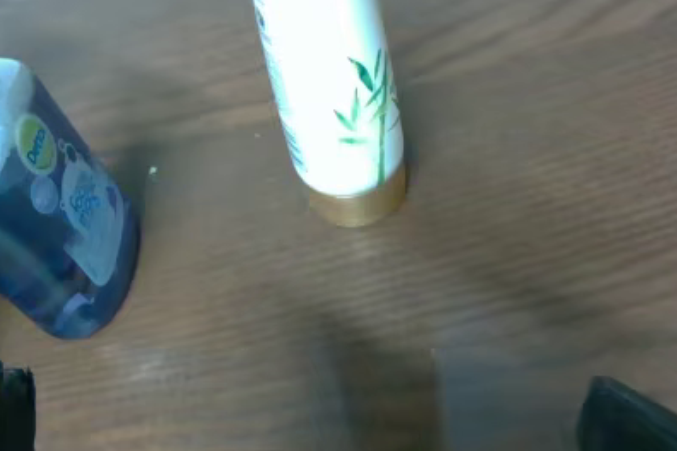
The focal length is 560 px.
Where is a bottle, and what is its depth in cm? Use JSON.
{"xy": [318, 21], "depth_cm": 17.2}
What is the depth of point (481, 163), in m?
0.258
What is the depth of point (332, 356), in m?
0.219
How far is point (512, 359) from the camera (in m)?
0.203
